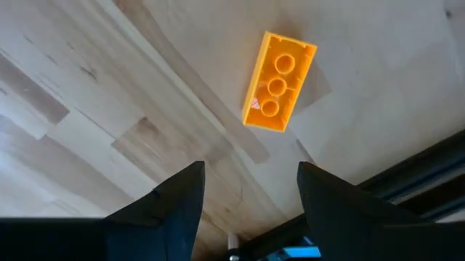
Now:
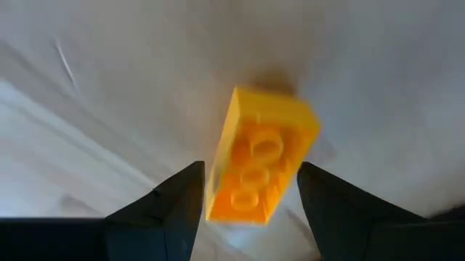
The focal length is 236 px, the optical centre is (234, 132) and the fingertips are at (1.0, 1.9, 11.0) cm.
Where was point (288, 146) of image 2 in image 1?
[298, 63]
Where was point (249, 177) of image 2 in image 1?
[273, 87]
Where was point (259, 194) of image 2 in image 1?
[279, 103]
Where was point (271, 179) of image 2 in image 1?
[287, 91]
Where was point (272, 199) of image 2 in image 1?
[288, 108]
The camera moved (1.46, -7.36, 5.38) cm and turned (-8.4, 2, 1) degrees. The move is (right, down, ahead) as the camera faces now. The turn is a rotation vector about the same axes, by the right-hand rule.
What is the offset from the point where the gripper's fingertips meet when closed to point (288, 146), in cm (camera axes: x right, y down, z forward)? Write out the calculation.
Same point in image 1: (298, 63)
Lens distortion: small
With the camera's turn undone = (298, 63) rotated by (8.4, -2, -1) degrees = (291, 23)
Parallax in y = 23 − 146 = -123 px
Pixels from centre = 23 − 132 = -109 px
Depth = (focal length × move down − pixels from centre × move ahead) ÷ parallax = (236 × (-7.36) − (-109) × 5.38) ÷ (-123) = (-1736.96 − (-586.42)) ÷ (-123) = -1150.54 ÷ (-123) = 9.4 cm
Right of the camera = (x − centre x) × depth ÷ focal length = (288 − 234) × 9.4 ÷ 236 = 2.2 cm
Down from the camera = (y − centre y) × depth ÷ focal length = (146 − 132) × 9.4 ÷ 236 = 0.6 cm
From the fingertips = (right, down, depth) − fingertips = (2.2, 0.6, 9.4) − (1.0, 1.9, 11.0) = (1.2, -1.3, -1.6) cm
Is that point where the fingertips would close? no
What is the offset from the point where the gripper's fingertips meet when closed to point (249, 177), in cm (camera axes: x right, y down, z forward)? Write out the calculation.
Same point in image 1: (273, 87)
Lens distortion: small
With the camera's turn undone = (273, 87) rotated by (8.4, -2, -1) degrees = (265, 50)
Parallax in y = 50 − 177 = -127 px
Pixels from centre = 50 − 132 = -82 px
Depth = (focal length × move down − pixels from centre × move ahead) ÷ parallax = (236 × (-7.36) − (-82) × 5.38) ÷ (-127) = (-1736.96 − (-441.16)) ÷ (-127) = -1295.8 ÷ (-127) = 10.2 cm
Right of the camera = (x − centre x) × depth ÷ focal length = (249 − 234) × 10.2 ÷ 236 = 0.6 cm
Down from the camera = (y − centre y) × depth ÷ focal length = (177 − 132) × 10.2 ÷ 236 = 1.9 cm
From the fingertips = (right, down, depth) − fingertips = (0.6, 1.9, 10.2) − (1.0, 1.9, 11.0) = (-0.4, 0.0, -0.8) cm
Is that point where the fingertips would close? yes
